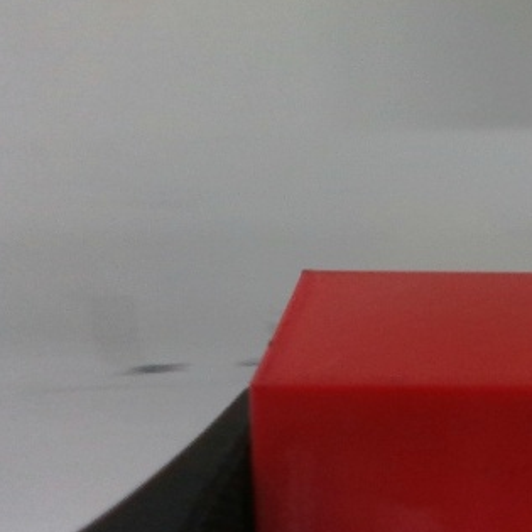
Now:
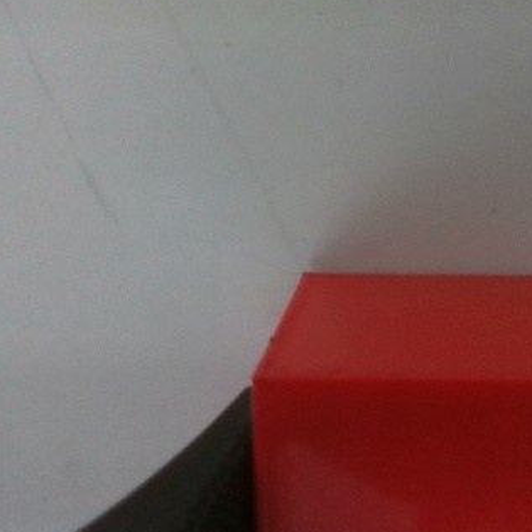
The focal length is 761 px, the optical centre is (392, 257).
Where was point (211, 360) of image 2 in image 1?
[33, 243]
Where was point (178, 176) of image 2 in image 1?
[10, 127]
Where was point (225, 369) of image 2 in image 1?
[42, 249]
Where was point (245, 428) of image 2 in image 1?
on the gripper
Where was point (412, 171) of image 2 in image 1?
[156, 125]
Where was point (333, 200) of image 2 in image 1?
[107, 143]
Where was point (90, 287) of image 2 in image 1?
out of view
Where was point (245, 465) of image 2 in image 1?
on the gripper
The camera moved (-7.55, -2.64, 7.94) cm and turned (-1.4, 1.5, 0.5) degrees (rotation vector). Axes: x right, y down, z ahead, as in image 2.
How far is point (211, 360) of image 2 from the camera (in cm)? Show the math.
In image 1: (33, 243)
Lens distortion: small
With the camera's turn undone = (33, 243) rotated by (1.4, -1.5, -0.5) degrees = (8, 227)
Parallax in x = 8 - 211 = -203 px
Pixels from centre = 8 - 392 = -384 px
Depth = (focal length · move right - pixels from centre · move ahead) / parallax = (761 · (-7.55) - (-384) · 7.94) / (-203) = (-5745.55 - (-3048.96)) / (-203) = -2696.59 / (-203) = 13.3 cm
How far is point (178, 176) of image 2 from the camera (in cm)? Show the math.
In image 1: (10, 127)
Lens distortion: small
With the camera's turn undone = (10, 127) rotated by (1.4, -1.5, -0.5) degrees = (-18, 109)
Parallax in x = -18 - 178 = -196 px
Pixels from centre = -18 - 392 = -410 px
Depth = (focal length · move right - pixels from centre · move ahead) / parallax = (761 · (-7.55) - (-410) · 7.94) / (-196) = (-5745.55 - (-3255.4)) / (-196) = -2490.15 / (-196) = 12.7 cm
